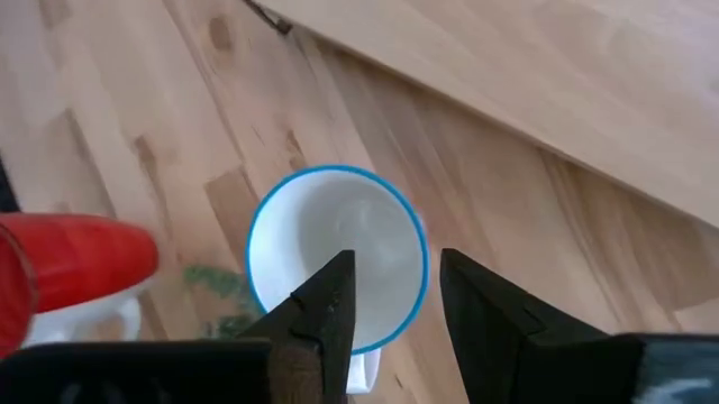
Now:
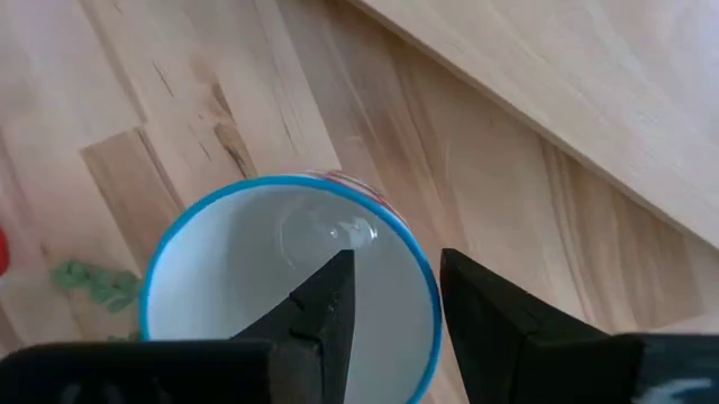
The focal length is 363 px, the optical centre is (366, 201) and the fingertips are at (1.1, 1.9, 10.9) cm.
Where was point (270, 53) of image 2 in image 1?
[325, 105]
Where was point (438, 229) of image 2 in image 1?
[463, 231]
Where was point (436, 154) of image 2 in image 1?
[455, 170]
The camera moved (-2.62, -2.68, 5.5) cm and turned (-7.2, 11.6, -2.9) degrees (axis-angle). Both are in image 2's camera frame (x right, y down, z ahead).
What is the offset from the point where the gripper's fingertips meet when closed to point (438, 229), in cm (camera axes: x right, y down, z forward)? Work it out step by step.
Same point in image 1: (463, 231)
Lens distortion: small
With the camera's turn undone = (463, 231) rotated by (7.2, -11.6, 2.9) degrees = (387, 188)
Disparity in x = 387 - 438 = -51 px
Pixels from centre = 387 - 366 = 21 px
Depth = (focal length * move right - pixels from centre * move ahead) / disparity = (363 * (-2.62) - 21 * 5.5) / (-51) = (-951.06 - 115.5) / (-51) = -1066.56 / (-51) = 20.9 cm
Right of the camera = (x - centre x) * depth / focal length = (438 - 366) * 20.9 / 363 = 4.1 cm
Down from the camera = (y - centre y) * depth / focal length = (229 - 201) * 20.9 / 363 = 1.6 cm
Offset = (right, down, depth) - fingertips = (4.1, 1.6, 20.9) - (1.1, 1.9, 10.9) = (3.0, -0.3, 10.0) cm
Between the fingers? no
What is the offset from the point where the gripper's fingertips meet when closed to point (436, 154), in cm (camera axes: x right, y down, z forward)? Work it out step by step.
Same point in image 1: (455, 170)
Lens distortion: small
With the camera's turn undone = (455, 170) rotated by (7.2, -11.6, 2.9) degrees = (383, 127)
Disparity in x = 383 - 436 = -53 px
Pixels from centre = 383 - 366 = 17 px
Depth = (focal length * move right - pixels from centre * move ahead) / disparity = (363 * (-2.62) - 17 * 5.5) / (-53) = (-951.06 - 93.5) / (-53) = -1044.56 / (-53) = 19.7 cm
Right of the camera = (x - centre x) * depth / focal length = (436 - 366) * 19.7 / 363 = 3.8 cm
Down from the camera = (y - centre y) * depth / focal length = (154 - 201) * 19.7 / 363 = -2.6 cm
Offset = (right, down, depth) - fingertips = (3.8, -2.6, 19.7) - (1.1, 1.9, 10.9) = (2.7, -4.5, 8.8) cm
Between the fingers? no
